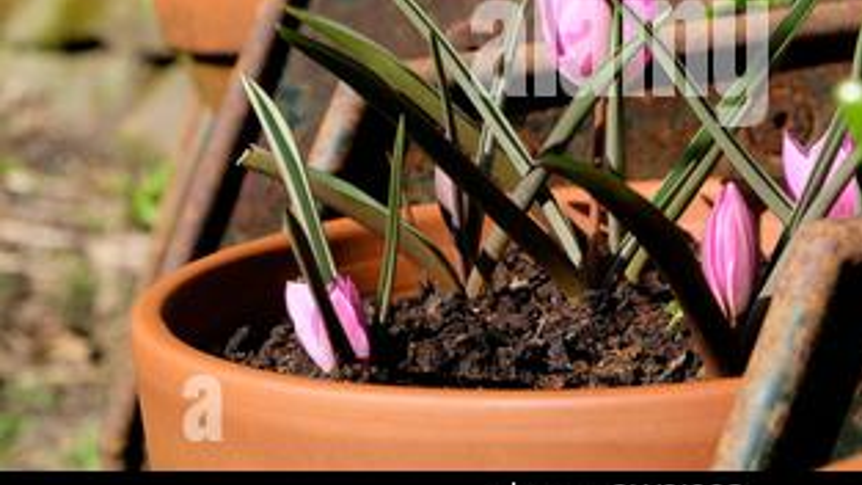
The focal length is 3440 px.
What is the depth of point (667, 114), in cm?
113.9
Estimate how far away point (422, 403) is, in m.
0.804
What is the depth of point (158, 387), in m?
0.861
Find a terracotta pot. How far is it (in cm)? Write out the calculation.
Location: (381, 411)
Edges: (133, 351), (711, 450)
Size in pixels = √((711 − 133)² + (450 − 351)²) = 586 px
True size ≈ 13.9 cm
Distance = focal length × true size / size in pixels = 3440 × 13.9 / 586 = 81.6 cm
